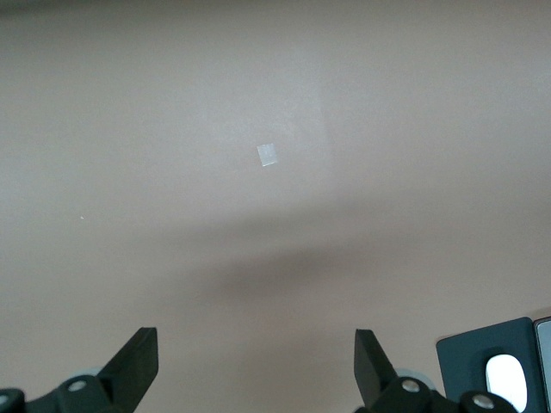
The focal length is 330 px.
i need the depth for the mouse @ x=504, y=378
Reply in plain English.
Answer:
Its depth is about 543 millimetres.
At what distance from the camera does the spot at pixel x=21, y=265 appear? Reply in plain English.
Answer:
The camera is 507 millimetres from the spot at pixel x=21, y=265.
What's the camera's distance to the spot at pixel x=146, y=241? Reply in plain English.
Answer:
Its depth is about 508 millimetres.
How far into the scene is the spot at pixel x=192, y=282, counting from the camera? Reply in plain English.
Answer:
518 millimetres or so.
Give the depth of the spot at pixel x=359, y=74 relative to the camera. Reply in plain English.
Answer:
It's roughly 485 millimetres from the lens.
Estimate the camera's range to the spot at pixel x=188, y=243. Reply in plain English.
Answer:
Its depth is about 510 millimetres.
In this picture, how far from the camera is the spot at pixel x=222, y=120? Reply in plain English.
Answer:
Looks like 488 millimetres.
